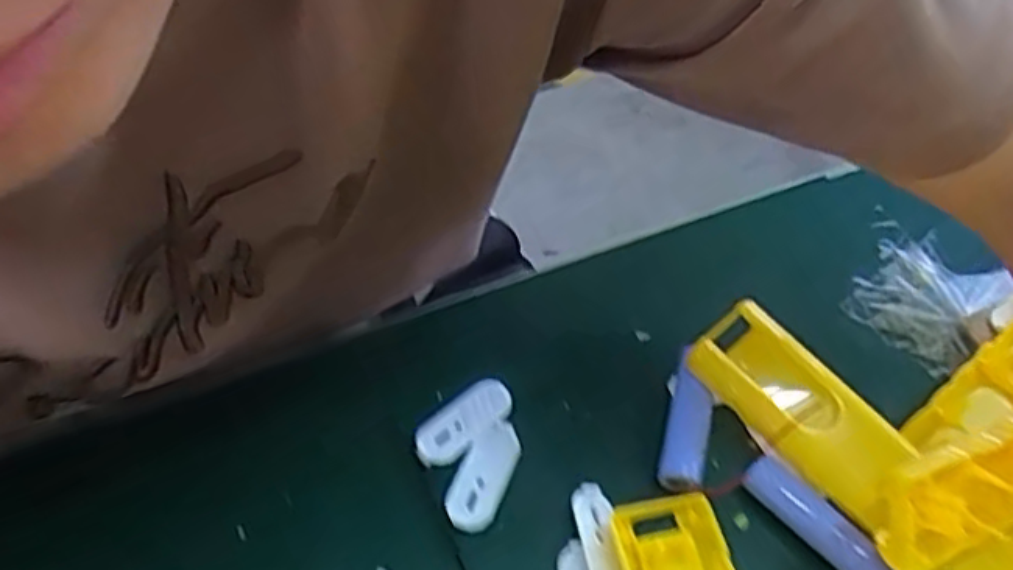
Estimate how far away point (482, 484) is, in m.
0.379
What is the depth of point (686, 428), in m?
0.383
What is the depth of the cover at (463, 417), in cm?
39.8
